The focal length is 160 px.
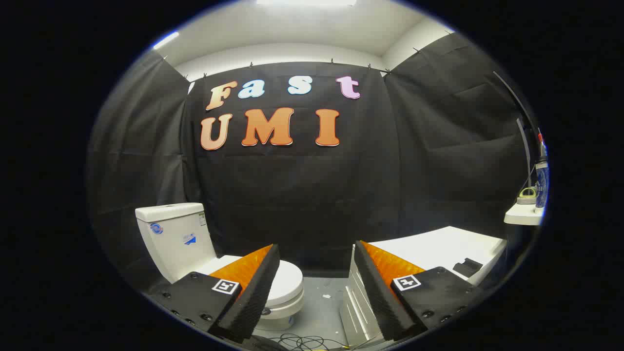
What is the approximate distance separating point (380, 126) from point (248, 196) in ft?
4.279

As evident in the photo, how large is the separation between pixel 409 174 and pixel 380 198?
0.339 m

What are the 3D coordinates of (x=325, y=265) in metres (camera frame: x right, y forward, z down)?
(0.085, 1.277, 0.956)

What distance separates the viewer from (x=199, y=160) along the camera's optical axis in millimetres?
1172

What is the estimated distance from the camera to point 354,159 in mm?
1224

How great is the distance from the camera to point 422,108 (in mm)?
929

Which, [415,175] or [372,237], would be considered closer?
[415,175]

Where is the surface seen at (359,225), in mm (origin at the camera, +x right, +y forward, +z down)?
(368, 1253, 470)

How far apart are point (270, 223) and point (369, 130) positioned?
4.037 feet

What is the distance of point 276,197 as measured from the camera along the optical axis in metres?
1.229

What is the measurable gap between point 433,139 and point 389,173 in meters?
0.510

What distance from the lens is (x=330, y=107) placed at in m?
1.204

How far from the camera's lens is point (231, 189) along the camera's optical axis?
3.999 feet

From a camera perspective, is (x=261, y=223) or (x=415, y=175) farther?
(x=261, y=223)

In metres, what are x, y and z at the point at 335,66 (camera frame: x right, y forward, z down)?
(0.190, 1.189, -1.303)

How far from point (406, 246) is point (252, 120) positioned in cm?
141.8

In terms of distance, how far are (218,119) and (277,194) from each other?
98.1 cm

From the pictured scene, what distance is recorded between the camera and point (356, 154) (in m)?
1.223

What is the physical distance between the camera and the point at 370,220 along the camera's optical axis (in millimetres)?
1246

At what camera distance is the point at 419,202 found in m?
1.035

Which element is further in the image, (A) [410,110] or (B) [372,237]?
(B) [372,237]
